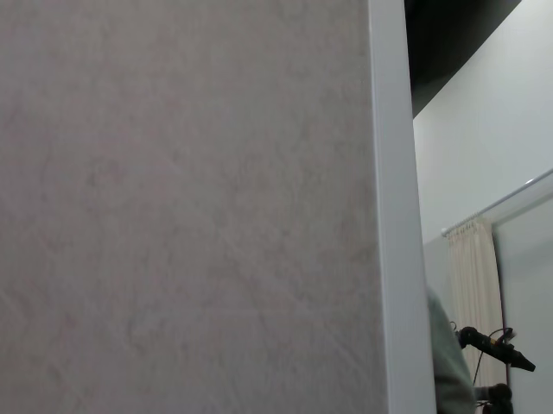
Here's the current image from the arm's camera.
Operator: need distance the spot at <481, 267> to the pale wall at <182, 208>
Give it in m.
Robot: 3.55 m
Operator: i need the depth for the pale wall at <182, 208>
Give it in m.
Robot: 0.67 m
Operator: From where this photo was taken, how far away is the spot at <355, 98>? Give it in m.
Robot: 0.79 m
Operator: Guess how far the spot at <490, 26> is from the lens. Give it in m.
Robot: 4.18 m
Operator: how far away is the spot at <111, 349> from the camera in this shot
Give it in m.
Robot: 0.59 m
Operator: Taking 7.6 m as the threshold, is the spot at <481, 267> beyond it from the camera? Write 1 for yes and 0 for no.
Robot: 0
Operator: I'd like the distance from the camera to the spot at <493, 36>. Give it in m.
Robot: 4.10 m
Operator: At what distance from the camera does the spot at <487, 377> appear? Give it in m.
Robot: 3.57 m
